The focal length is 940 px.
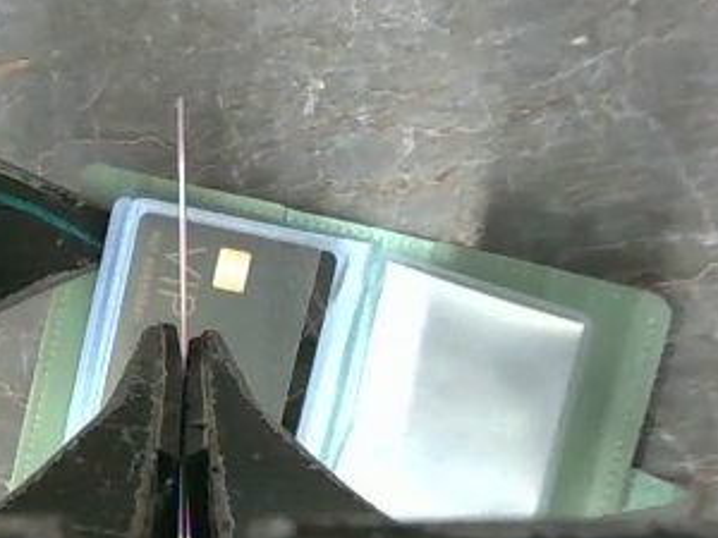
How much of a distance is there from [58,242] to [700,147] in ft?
0.520

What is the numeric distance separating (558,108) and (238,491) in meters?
0.180

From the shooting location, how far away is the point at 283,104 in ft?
0.899

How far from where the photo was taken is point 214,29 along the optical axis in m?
0.284

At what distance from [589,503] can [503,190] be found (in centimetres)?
8.0

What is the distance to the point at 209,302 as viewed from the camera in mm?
271

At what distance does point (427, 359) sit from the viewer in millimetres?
255

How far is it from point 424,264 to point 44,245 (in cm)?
10.1

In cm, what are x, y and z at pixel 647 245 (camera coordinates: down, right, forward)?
(-0.6, 6.7, 23.6)

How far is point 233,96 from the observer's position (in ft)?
0.921

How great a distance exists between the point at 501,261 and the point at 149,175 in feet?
0.374

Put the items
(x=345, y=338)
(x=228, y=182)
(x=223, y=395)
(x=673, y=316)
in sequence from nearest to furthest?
(x=223, y=395), (x=673, y=316), (x=345, y=338), (x=228, y=182)

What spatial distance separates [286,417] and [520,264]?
0.247 ft

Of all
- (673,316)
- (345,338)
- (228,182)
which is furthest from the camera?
(228,182)

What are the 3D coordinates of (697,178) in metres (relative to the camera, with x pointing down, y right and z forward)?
(-0.021, 0.077, 0.232)

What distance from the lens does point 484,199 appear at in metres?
0.251

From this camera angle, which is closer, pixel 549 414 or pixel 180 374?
pixel 180 374

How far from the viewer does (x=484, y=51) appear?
252 mm

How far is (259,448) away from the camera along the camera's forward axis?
98 millimetres

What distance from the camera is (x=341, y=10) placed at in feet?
0.880

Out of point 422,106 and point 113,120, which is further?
point 113,120

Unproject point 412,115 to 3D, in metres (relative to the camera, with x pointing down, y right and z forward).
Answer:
(-0.042, 0.014, 0.259)

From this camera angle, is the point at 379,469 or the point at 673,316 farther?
the point at 379,469
